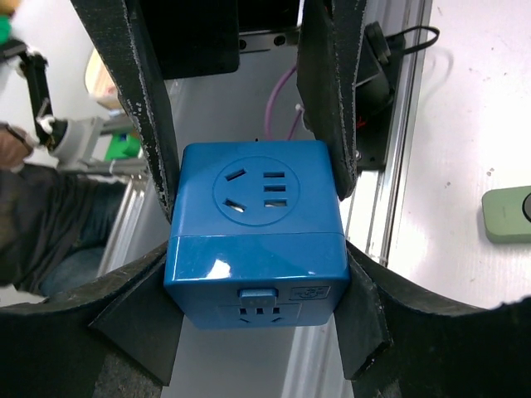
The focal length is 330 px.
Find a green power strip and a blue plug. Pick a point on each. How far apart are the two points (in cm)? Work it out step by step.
Green power strip: pixel (508, 224), depth ≈ 29.1 cm
Blue plug: pixel (257, 260), depth ≈ 10.3 cm
Gap across the image ≈ 21.7 cm
Depth gap = 29.1 - 10.3 = 18.8 cm
Distance = √(gap across the image² + depth gap²) = √(21.7² + 18.8²) = 28.7 cm
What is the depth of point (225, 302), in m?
0.113
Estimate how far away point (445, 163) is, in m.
0.366
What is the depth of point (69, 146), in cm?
81.8
